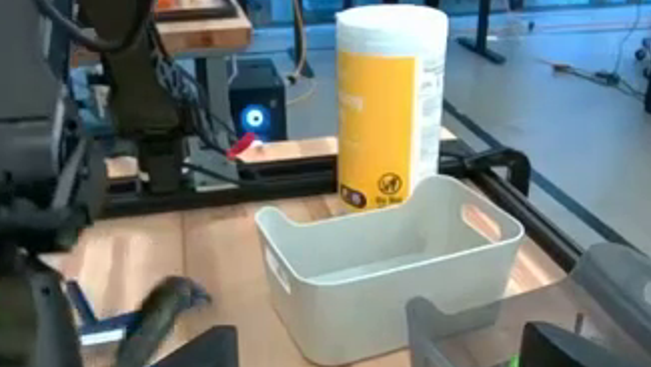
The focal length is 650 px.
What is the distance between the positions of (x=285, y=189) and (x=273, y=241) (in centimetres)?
25.8

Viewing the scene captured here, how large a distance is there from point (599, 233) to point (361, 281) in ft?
7.498

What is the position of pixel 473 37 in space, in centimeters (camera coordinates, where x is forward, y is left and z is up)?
(530.5, -117.5, 114.7)

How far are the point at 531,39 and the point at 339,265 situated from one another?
202.05 inches

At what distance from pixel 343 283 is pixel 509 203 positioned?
0.323 m

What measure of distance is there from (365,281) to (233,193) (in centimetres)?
33.4

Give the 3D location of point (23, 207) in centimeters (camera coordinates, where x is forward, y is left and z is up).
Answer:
(26.4, 12.2, -1.0)

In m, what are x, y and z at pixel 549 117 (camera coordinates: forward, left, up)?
(3.800, -1.291, 0.374)

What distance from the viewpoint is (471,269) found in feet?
1.616

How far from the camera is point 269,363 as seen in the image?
0.495m

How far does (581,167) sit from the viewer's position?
3100 mm

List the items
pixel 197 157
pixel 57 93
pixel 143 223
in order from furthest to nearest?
pixel 197 157 → pixel 143 223 → pixel 57 93

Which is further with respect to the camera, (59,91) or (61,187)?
(59,91)

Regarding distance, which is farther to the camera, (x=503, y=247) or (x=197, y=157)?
(x=197, y=157)

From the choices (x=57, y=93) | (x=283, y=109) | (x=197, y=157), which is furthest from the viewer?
(x=283, y=109)

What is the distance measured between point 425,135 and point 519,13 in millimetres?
5093

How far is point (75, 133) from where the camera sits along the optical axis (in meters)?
0.298

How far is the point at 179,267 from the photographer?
63.1cm

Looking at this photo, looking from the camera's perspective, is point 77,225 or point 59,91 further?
point 59,91

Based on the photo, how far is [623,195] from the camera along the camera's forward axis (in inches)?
110.46

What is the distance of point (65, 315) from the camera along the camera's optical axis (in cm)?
27.6

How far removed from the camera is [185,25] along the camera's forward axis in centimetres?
173.7

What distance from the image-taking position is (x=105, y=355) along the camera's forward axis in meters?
0.504
